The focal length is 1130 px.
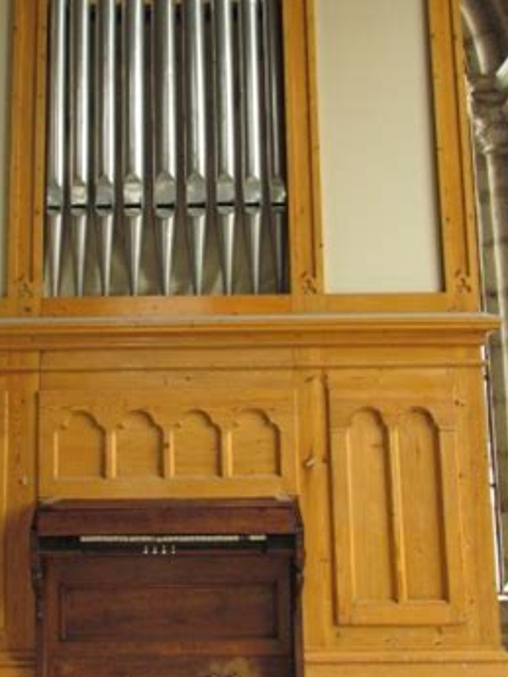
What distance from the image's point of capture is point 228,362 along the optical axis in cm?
510

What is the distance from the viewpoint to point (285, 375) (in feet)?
16.8

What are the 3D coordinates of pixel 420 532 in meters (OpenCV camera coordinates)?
(0.72, 0.84, 5.07)

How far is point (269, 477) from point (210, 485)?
26 cm

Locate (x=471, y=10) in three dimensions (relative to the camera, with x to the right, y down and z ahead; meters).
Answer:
(1.49, -2.24, 7.70)

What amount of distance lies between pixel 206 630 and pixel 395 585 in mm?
836

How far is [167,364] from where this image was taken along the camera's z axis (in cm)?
508

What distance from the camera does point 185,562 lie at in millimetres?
4875

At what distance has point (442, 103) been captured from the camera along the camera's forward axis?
5330 millimetres

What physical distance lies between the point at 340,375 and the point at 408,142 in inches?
45.7

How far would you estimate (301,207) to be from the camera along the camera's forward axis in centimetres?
522

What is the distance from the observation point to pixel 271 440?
16.6ft

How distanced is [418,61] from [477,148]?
2.58m

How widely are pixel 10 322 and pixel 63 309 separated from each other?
10.0 inches

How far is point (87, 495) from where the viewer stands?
197 inches

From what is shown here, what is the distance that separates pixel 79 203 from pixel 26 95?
0.59 meters

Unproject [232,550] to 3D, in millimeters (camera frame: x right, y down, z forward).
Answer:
(-93, 871, 4770)

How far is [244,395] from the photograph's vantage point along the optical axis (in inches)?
200
